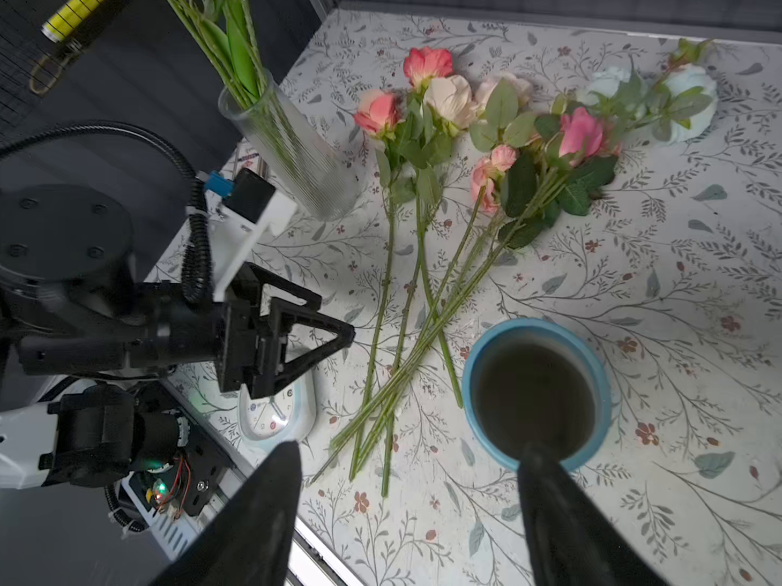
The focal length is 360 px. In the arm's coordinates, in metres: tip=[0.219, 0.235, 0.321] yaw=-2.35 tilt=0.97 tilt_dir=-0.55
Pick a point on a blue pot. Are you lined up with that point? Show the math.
Blue pot: pixel (524, 328)
Where the gripper would land, going straight down: (505, 452)
Offset right in the picture ≈ 0.034 m
Offset up in the picture ≈ 0.056 m
Picture right, in the arm's axes = (cos(yaw), sin(yaw)) = (cos(-2.35), sin(-2.35)) = (-0.703, -0.711)
Picture up, in the arm's axes = (-sin(yaw), cos(yaw)) = (0.711, -0.703)
Move = offset right × picture right + offset up × picture up = 0.034 × (-0.703, -0.711) + 0.056 × (0.711, -0.703) = (0.016, -0.064) m
New position = tip + move = (0.219, 0.235) + (0.016, -0.064) = (0.235, 0.171) m
Distance to move = √(0.016² + (-0.064)²) = 0.066 m
Lined up (within 0.02 m)? 0.066 ≥ 0.02, so no
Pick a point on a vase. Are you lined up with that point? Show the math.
Vase: pixel (307, 165)
Where the gripper would land, going straight down: (505, 452)
Offset right in the picture ≈ -0.202 m
Offset up in the picture ≈ 0.309 m
Picture right, in the arm's axes = (cos(yaw), sin(yaw)) = (cos(-2.35), sin(-2.35)) = (-0.703, -0.711)
Picture up, in the arm's axes = (-sin(yaw), cos(yaw)) = (0.711, -0.703)
Move = offset right × picture right + offset up × picture up = -0.202 × (-0.703, -0.711) + 0.309 × (0.711, -0.703) = (0.362, -0.074) m
New position = tip + move = (0.219, 0.235) + (0.362, -0.074) = (0.581, 0.161) m
Distance to move = √(0.362² + (-0.074)²) = 0.369 m
Lined up (within 0.02 m)? 0.369 ≥ 0.02, so no
